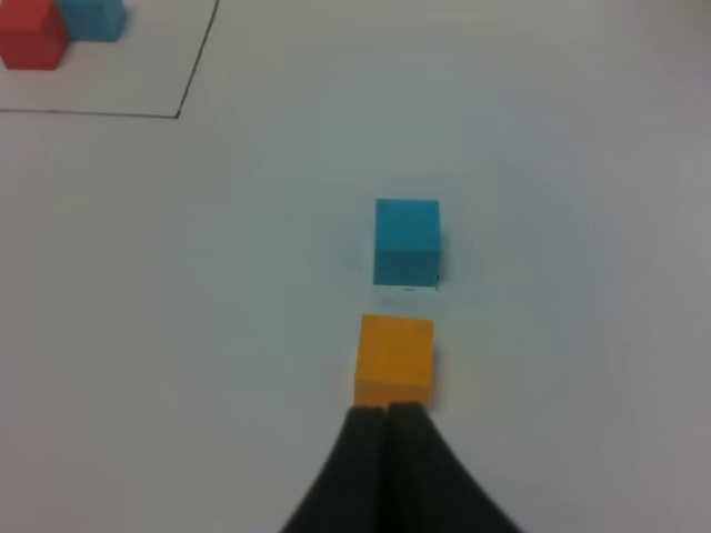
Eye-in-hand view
Input: If the photo is revealed on screen with a downward wipe, which of the blue cube at (408, 235) or the orange block at (396, 350) shows up first?
Output: The blue cube.
Input: Treating the image as a 2D array with row 0 at the bottom, is the blue cube at (408, 235) in a higher-numbered row than the orange block at (396, 350)?
Output: Yes.
